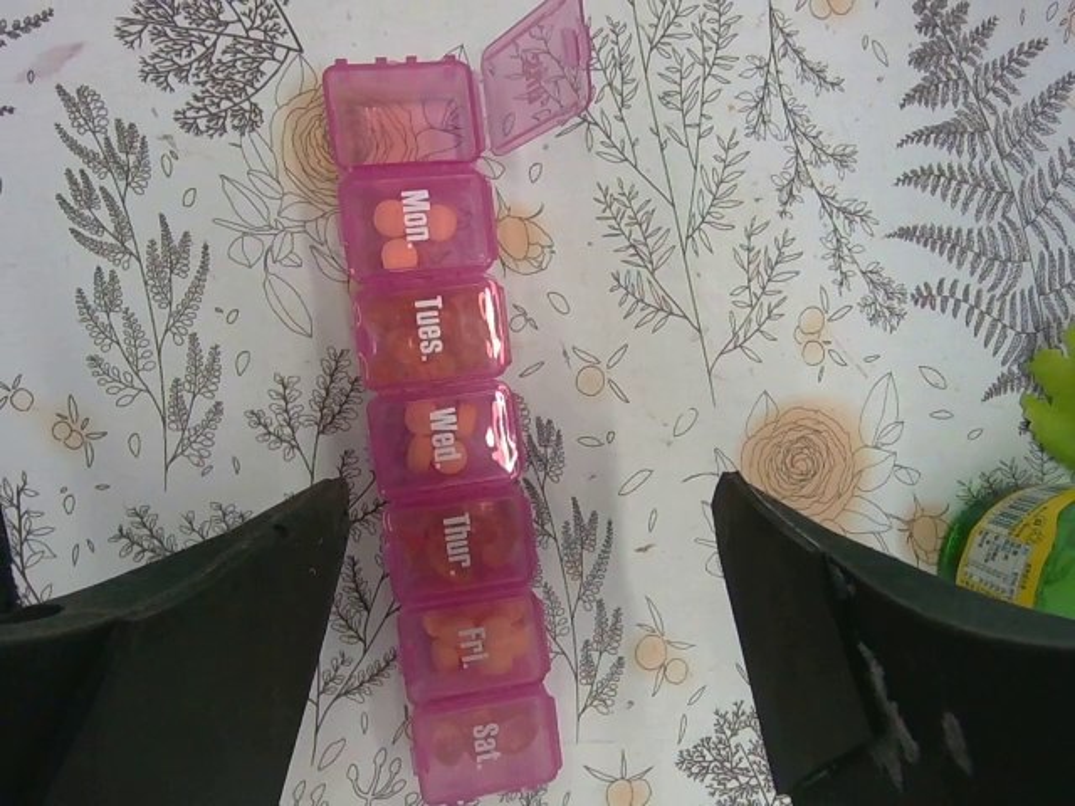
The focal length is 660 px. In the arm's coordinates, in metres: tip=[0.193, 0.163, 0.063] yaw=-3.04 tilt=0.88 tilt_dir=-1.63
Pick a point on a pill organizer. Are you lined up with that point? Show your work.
Pill organizer: pixel (447, 437)
Going straight down, the gripper lands at: (513, 480)
Offset right in the image ≈ -0.018 m
Offset up in the image ≈ 0.012 m
Image right, in the arm's axes = (cos(yaw), sin(yaw)) = (cos(-3.04), sin(-3.04)) = (-0.995, -0.101)
Image up, in the arm's axes = (-sin(yaw), cos(yaw)) = (0.101, -0.995)
Move = offset right * image right + offset up * image up = -0.018 * (-0.995, -0.101) + 0.012 * (0.101, -0.995) = (0.019, -0.010) m
Target = tip + move = (0.193, 0.163) + (0.019, -0.010) = (0.212, 0.153) m
Length of the move = sqrt(0.019^2 + (-0.010)^2) = 0.021 m
Lined up (within 0.02 m)? 0.021 >= 0.02, so no
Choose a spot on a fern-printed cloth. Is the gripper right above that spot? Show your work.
Fern-printed cloth: pixel (756, 219)
Going straight down, the gripper lands at: (513, 480)
Offset right in the image ≈ 0.080 m
Offset up in the image ≈ 0.079 m
Image right, in the arm's axes = (cos(yaw), sin(yaw)) = (cos(-3.04), sin(-3.04)) = (-0.995, -0.101)
Image up, in the arm's axes = (-sin(yaw), cos(yaw)) = (0.101, -0.995)
Move = offset right * image right + offset up * image up = 0.080 * (-0.995, -0.101) + 0.079 * (0.101, -0.995) = (-0.072, -0.087) m
Target = tip + move = (0.193, 0.163) + (-0.072, -0.087) = (0.121, 0.076) m
Length of the move = sqrt((-0.072)^2 + (-0.087)^2) = 0.113 m
Lined up (within 0.02 m)? 0.113 >= 0.02, so no
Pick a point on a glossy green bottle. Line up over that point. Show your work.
Glossy green bottle: pixel (1008, 546)
Going straight down, the gripper lands at: (513, 480)
Offset right in the image ≈ 0.149 m
Offset up in the image ≈ -0.022 m
Image right, in the arm's axes = (cos(yaw), sin(yaw)) = (cos(-3.04), sin(-3.04)) = (-0.995, -0.101)
Image up, in the arm's axes = (-sin(yaw), cos(yaw)) = (0.101, -0.995)
Move = offset right * image right + offset up * image up = 0.149 * (-0.995, -0.101) + (-0.022) * (0.101, -0.995) = (-0.150, 0.007) m
Target = tip + move = (0.193, 0.163) + (-0.150, 0.007) = (0.043, 0.170) m
Length of the move = sqrt((-0.150)^2 + 0.007^2) = 0.150 m
Already lined up (within 0.02 m)? 0.150 >= 0.02, so no
